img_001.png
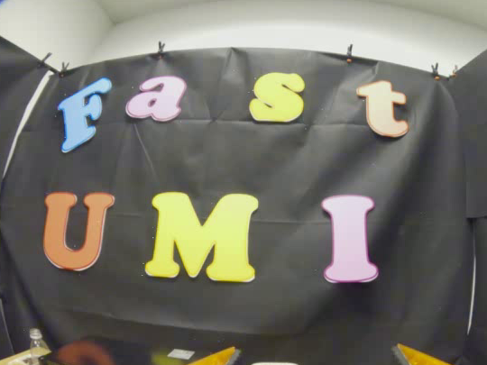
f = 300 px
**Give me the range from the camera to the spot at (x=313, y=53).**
1143 mm

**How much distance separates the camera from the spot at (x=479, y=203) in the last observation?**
734 mm

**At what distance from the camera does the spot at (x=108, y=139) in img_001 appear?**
1032 mm

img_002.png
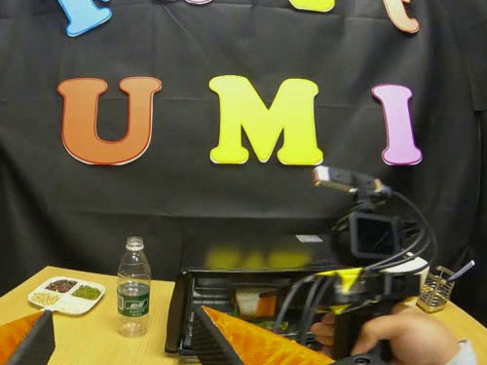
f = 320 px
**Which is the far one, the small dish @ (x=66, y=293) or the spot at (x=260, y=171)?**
the spot at (x=260, y=171)

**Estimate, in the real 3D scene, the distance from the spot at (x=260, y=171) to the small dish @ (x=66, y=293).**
627 mm

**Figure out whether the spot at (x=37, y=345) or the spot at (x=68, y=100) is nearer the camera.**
the spot at (x=37, y=345)

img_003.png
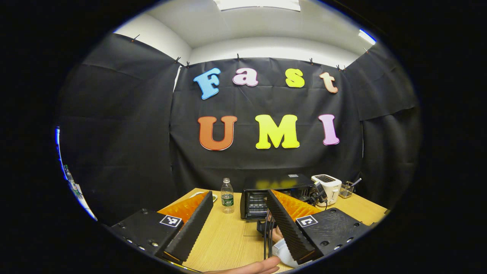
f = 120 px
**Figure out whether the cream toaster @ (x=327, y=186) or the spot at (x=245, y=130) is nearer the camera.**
the cream toaster @ (x=327, y=186)

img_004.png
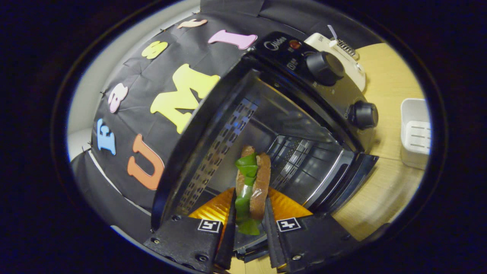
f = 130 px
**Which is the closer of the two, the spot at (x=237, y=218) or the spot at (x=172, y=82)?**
the spot at (x=237, y=218)

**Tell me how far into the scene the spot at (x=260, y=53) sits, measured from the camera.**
67 mm

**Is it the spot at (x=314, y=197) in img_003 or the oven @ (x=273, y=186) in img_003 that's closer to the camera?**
the spot at (x=314, y=197) in img_003

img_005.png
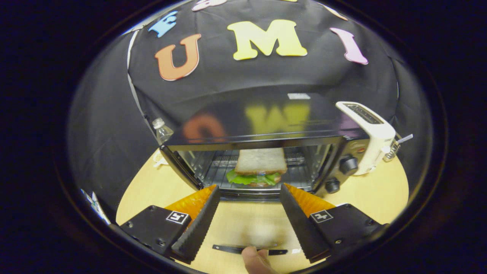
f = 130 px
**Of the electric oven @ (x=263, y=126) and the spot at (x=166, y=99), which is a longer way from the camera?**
the spot at (x=166, y=99)

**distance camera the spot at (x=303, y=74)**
448 mm

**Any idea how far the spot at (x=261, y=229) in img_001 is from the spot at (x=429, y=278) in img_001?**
587 mm

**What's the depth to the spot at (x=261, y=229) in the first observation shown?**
900 mm

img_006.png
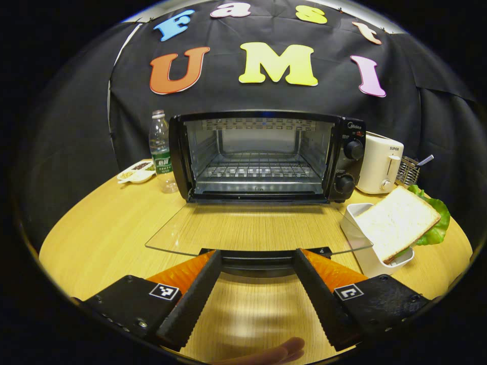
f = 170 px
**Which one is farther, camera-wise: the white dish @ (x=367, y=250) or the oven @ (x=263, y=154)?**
the oven

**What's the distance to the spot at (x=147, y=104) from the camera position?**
588 mm

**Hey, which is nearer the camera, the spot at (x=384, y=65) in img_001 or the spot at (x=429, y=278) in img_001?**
the spot at (x=429, y=278) in img_001

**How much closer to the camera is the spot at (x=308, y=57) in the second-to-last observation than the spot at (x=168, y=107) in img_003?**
463 mm

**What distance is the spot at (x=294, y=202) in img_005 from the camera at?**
94 mm

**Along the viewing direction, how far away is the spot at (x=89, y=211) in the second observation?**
800 mm

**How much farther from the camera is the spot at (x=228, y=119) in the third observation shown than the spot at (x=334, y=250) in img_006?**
753 mm

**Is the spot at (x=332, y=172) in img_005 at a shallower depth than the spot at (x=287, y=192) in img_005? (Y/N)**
N

